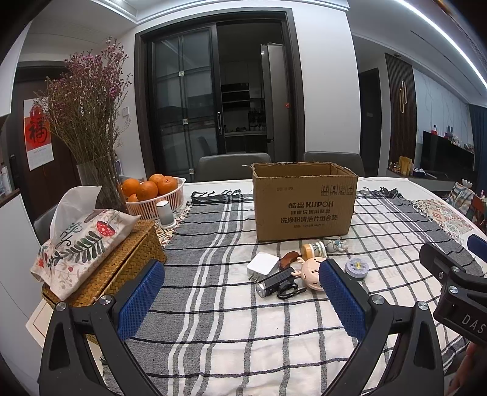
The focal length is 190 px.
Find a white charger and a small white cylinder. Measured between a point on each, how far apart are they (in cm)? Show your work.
White charger: at (262, 264), depth ≈ 33.0 cm
Small white cylinder: at (164, 210), depth ≈ 49.4 cm
Gap across the image ≈ 27.0 cm
Depth gap = 49.4 - 33.0 = 16.4 cm
Distance = √(gap across the image² + depth gap²) = √(27.0² + 16.4²) = 31.6 cm
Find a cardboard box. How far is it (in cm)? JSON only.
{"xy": [300, 199], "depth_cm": 37.2}
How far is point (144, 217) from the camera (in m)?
0.546
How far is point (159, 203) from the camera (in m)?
0.496
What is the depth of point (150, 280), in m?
0.091
